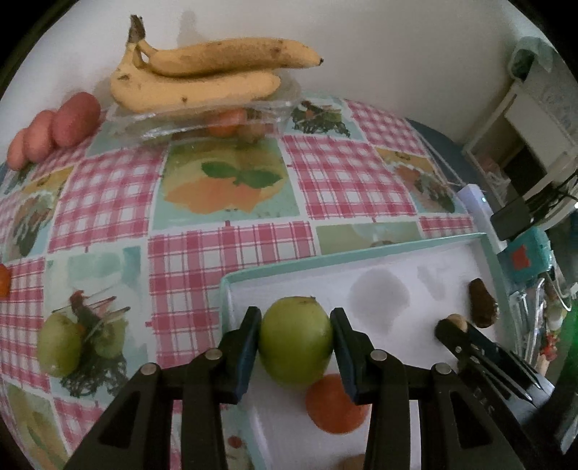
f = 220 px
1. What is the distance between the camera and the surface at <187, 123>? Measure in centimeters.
15.0 cm
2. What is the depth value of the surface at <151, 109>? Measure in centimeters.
12.4 cm
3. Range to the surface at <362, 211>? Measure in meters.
0.188 m
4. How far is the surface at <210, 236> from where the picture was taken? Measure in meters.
0.149 m
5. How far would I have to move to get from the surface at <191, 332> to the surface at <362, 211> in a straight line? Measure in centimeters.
16.7 cm
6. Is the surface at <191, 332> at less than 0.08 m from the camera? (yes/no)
no
